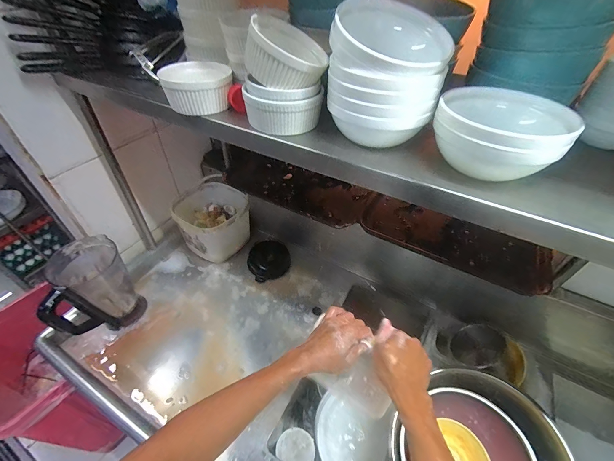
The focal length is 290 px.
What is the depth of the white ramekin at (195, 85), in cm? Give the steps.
Edges: (158, 81), (232, 81)
Actual span: about 11.8 cm
Span in the image = 232 - 158 = 74 px
Distance from the camera = focal length * actual span / span in the image = 290 * 11.8 / 74 = 46.2 cm
